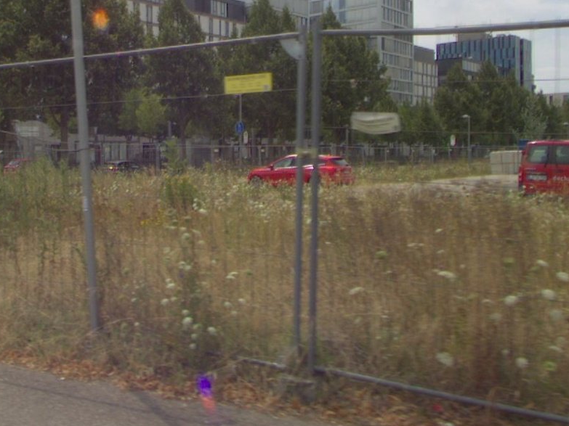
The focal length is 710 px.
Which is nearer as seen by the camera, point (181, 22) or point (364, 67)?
point (181, 22)

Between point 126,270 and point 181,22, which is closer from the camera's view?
point 126,270

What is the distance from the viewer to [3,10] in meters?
34.2

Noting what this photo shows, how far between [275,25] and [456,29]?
165ft

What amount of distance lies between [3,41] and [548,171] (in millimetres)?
24268

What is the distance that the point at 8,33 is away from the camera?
32479mm

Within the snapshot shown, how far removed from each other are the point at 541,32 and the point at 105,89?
31.8m

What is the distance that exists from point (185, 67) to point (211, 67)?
1.66 meters

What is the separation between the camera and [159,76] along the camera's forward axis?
144 ft

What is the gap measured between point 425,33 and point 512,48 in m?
0.40

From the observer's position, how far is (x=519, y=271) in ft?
12.3

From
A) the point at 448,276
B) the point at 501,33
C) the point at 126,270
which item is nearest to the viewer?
the point at 501,33

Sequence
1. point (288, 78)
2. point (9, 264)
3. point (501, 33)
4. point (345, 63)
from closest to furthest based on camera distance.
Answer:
point (501, 33) < point (9, 264) < point (288, 78) < point (345, 63)

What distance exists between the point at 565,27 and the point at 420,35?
624mm

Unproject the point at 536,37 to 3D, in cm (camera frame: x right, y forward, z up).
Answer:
(119, 370, 82)

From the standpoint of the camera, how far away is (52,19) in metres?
32.4

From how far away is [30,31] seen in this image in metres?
34.4

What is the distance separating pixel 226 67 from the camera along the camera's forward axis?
170 feet

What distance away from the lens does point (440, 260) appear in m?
4.14

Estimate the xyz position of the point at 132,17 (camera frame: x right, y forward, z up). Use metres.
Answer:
(-7.41, 33.70, 9.23)

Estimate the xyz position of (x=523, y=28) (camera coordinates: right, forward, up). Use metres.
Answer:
(1.09, 3.58, 0.84)

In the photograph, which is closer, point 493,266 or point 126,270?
point 493,266

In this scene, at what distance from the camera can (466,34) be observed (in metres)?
3.58
